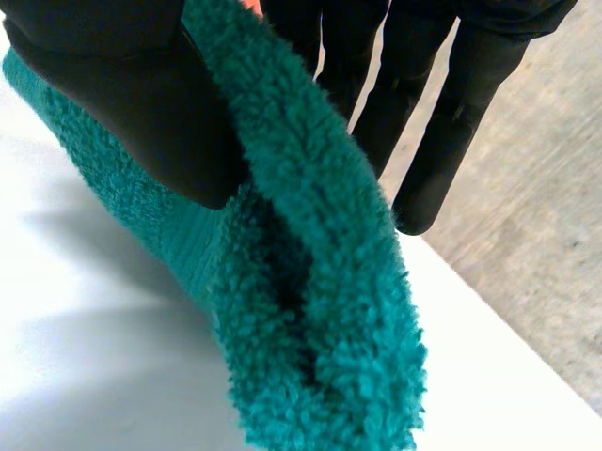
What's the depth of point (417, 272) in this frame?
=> 49.1 cm
